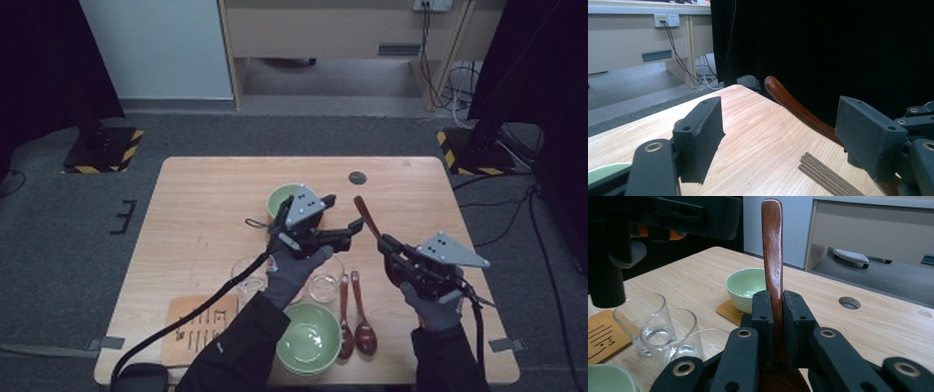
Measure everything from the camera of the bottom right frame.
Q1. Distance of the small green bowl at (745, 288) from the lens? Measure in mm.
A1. 431 mm.

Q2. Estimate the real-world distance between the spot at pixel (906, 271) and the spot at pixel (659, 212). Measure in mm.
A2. 2312 mm.

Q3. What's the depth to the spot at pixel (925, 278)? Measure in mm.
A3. 1679 mm.

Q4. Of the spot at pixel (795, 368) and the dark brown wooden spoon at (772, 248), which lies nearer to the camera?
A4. The spot at pixel (795, 368).

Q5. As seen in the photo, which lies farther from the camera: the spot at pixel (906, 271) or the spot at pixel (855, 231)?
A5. The spot at pixel (906, 271).

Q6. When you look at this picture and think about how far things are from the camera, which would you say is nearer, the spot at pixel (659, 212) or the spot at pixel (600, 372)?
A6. The spot at pixel (659, 212).

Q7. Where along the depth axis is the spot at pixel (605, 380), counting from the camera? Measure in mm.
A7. 192 mm.

